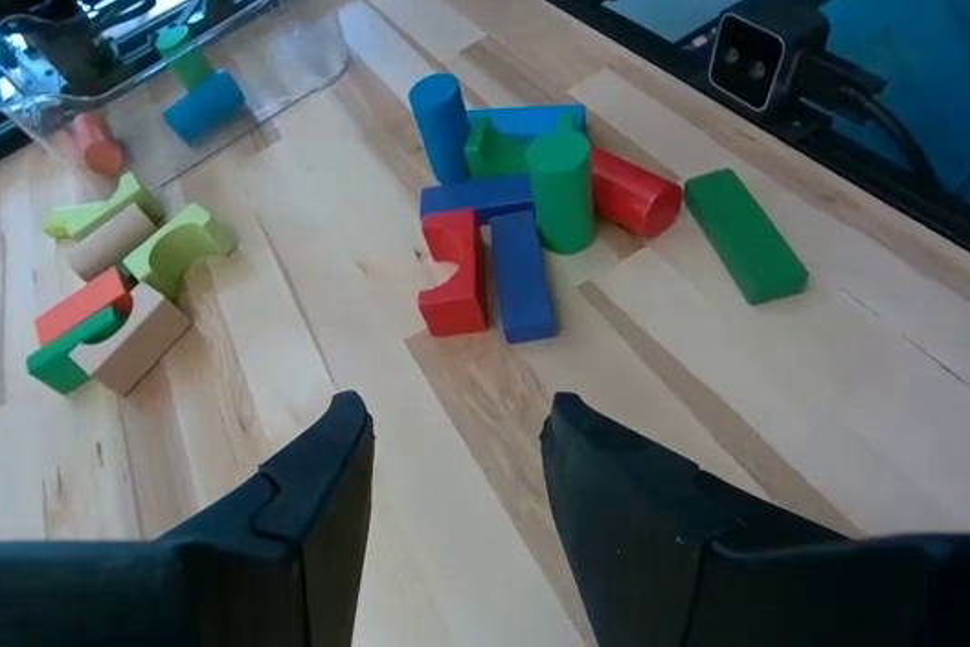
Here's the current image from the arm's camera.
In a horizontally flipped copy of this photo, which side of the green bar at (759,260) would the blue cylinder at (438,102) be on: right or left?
right
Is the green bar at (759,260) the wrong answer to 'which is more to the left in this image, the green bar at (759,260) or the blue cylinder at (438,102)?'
yes
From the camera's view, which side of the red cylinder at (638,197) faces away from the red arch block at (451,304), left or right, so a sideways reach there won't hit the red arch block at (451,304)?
right
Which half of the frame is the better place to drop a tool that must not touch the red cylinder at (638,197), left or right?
left
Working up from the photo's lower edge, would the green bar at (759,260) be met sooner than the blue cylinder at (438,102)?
yes
